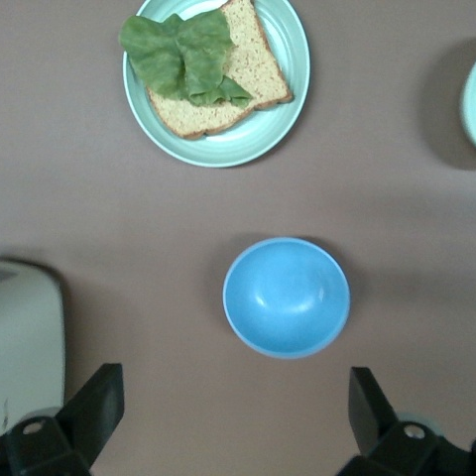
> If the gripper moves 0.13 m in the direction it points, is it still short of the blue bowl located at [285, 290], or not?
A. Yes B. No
A
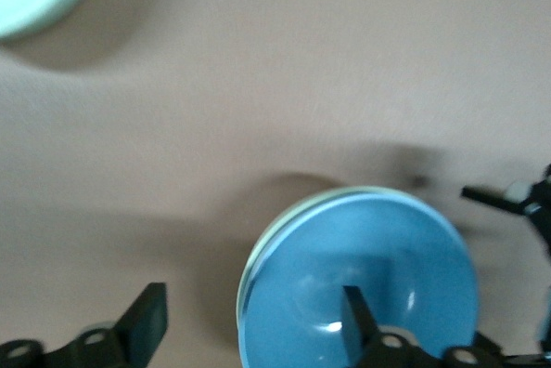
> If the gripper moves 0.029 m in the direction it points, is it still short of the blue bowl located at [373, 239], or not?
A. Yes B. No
A
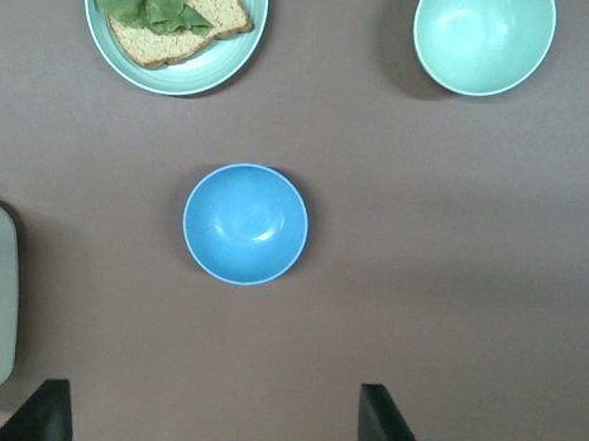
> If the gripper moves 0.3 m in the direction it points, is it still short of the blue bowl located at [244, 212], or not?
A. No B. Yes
B
